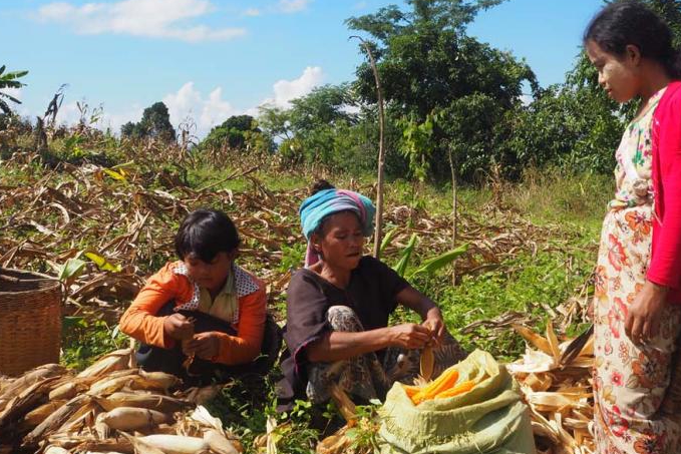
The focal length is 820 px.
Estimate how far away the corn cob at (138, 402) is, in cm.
306.4
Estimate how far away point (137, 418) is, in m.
2.94
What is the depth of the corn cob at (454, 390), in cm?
261.1
